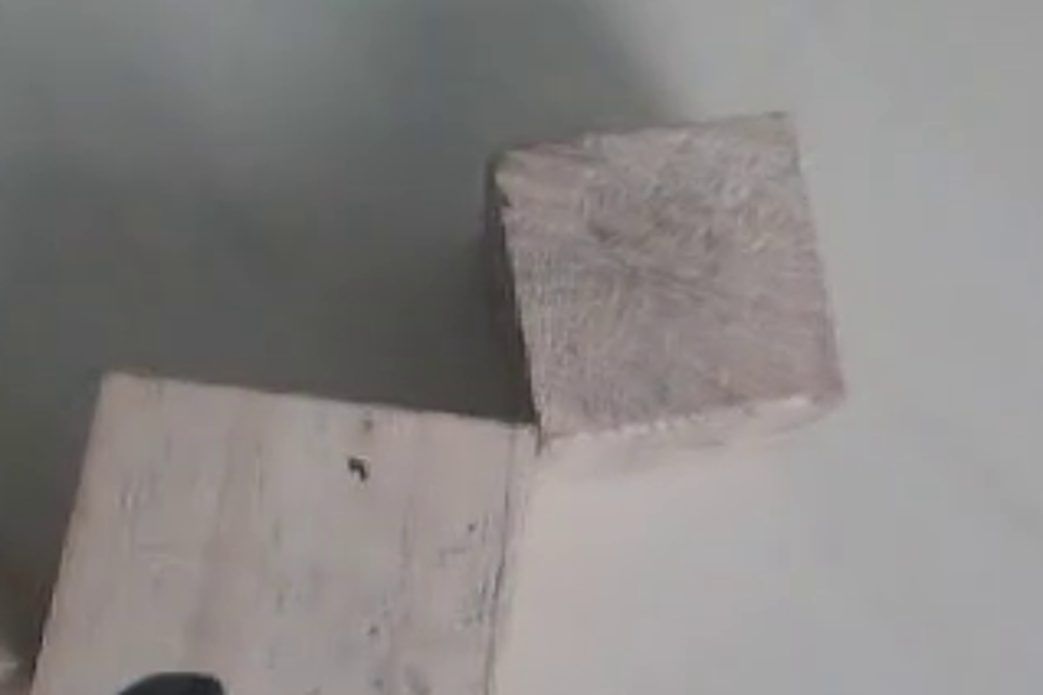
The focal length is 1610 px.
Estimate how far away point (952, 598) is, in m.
0.29
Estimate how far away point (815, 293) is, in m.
0.24
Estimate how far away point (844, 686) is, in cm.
28.8
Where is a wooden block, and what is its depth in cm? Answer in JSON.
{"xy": [296, 549], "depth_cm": 21.5}
